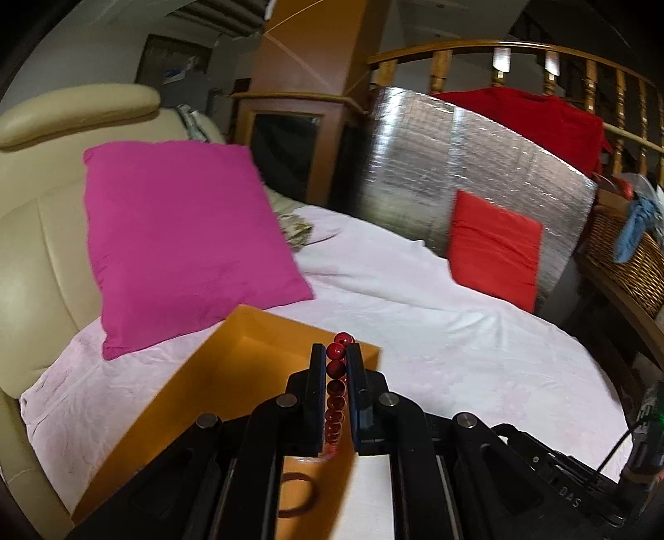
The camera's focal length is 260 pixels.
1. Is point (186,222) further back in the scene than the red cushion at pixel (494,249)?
No.
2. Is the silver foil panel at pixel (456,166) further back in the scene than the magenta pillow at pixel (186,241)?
Yes.
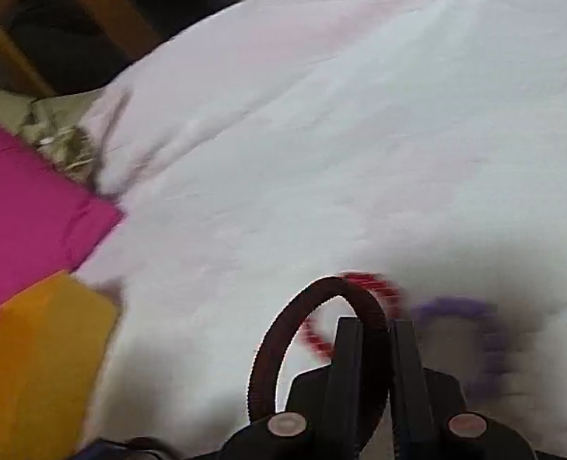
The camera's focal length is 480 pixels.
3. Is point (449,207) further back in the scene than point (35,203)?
No.
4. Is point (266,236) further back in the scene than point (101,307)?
No.
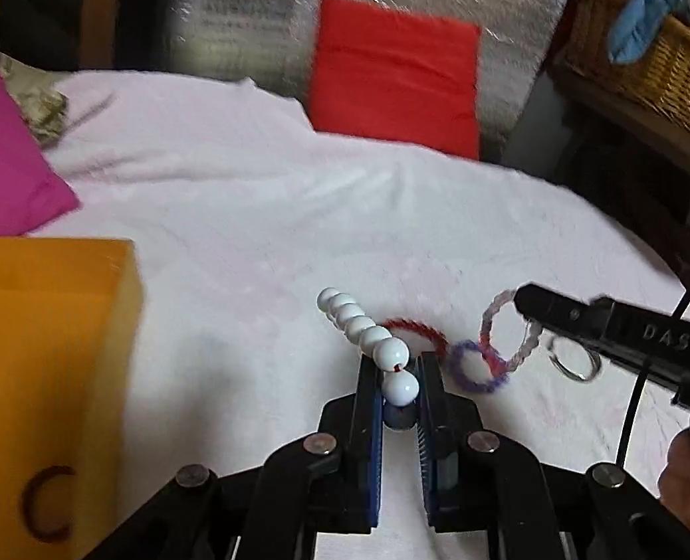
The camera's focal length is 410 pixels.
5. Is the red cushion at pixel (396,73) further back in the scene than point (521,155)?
No.
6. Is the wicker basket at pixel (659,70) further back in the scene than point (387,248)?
Yes.
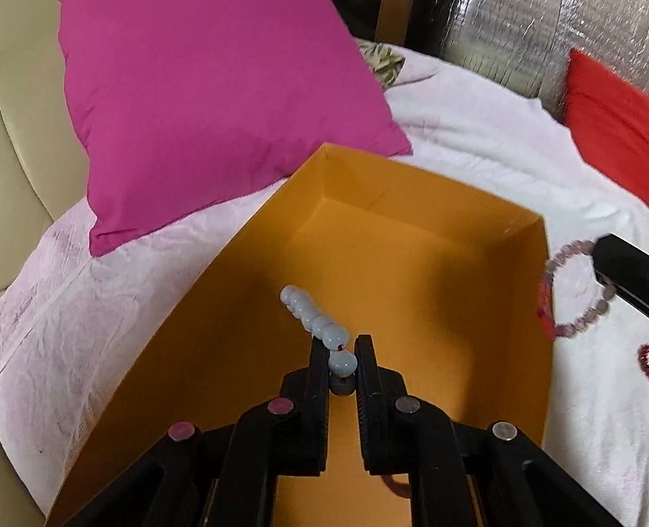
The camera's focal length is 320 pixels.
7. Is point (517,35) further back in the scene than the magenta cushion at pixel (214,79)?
Yes.
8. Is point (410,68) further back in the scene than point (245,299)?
Yes.
